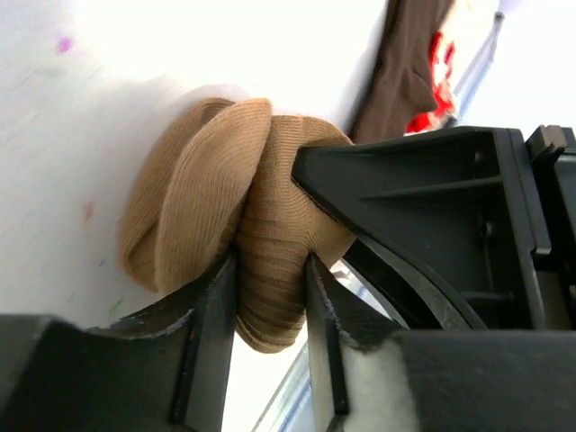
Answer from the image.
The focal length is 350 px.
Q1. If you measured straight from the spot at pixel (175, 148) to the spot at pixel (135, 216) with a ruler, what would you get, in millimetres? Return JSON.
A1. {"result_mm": 24}

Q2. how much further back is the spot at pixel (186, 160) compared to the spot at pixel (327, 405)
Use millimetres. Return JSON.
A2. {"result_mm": 34}

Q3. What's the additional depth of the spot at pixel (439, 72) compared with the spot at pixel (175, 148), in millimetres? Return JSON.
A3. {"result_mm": 187}

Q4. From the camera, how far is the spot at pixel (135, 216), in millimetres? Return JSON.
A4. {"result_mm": 107}

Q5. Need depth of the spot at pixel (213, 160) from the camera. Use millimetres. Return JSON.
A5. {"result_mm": 109}

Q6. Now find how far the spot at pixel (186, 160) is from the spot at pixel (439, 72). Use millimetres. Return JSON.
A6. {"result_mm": 271}

